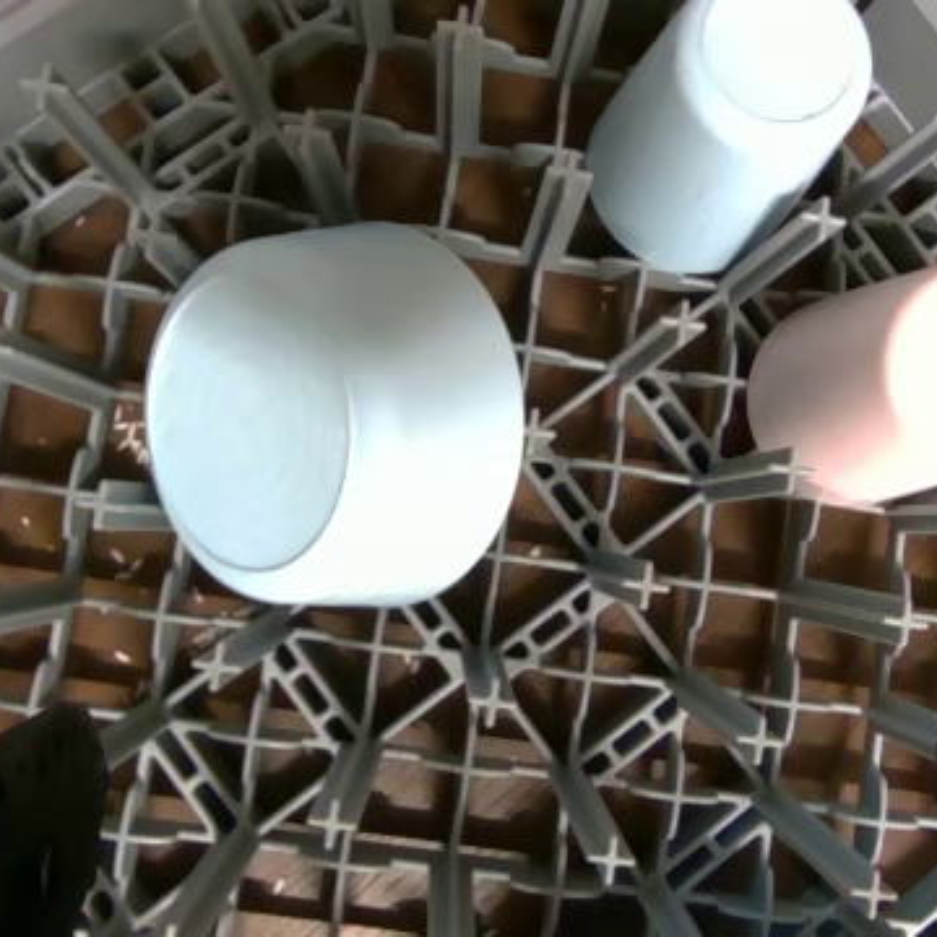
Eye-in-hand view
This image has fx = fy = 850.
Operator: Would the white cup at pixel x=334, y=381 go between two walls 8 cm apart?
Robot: No
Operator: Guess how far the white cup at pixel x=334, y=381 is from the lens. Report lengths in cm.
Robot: 20.6 cm
